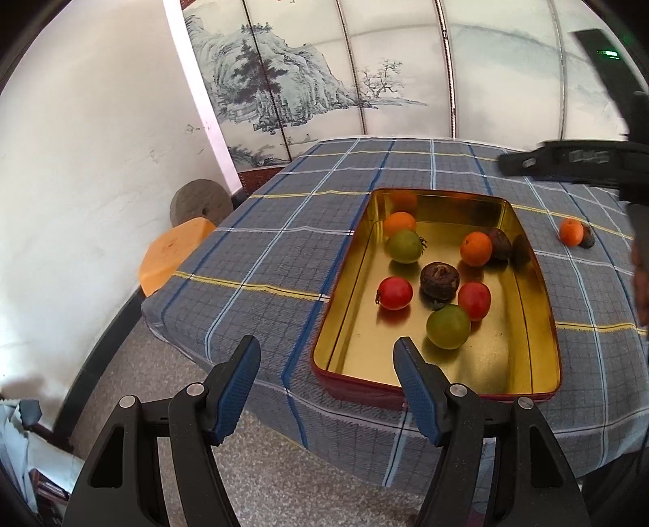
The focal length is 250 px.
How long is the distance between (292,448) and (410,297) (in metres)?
0.71

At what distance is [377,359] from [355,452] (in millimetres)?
87

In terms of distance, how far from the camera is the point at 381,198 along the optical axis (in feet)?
0.96

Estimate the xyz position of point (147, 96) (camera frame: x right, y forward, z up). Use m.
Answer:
(-1.056, 0.900, 1.057)

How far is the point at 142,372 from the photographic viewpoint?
3.000 ft

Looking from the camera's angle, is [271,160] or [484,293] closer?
[484,293]

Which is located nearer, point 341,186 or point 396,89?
point 341,186

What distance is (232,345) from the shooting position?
0.23 metres

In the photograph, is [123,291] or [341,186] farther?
[123,291]

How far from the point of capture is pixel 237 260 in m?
0.33

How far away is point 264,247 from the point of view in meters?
0.33

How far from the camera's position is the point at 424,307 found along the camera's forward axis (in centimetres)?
21.7

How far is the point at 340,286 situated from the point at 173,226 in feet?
4.94

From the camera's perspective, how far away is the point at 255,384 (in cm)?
21.8

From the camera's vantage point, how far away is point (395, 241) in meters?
0.24

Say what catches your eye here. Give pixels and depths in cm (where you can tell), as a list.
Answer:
- loose orange (570, 232)
- gold tin tray (539, 285): 15.1 cm

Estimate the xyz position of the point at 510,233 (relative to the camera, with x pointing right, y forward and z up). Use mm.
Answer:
(210, 224, 47)

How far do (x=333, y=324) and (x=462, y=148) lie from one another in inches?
22.44
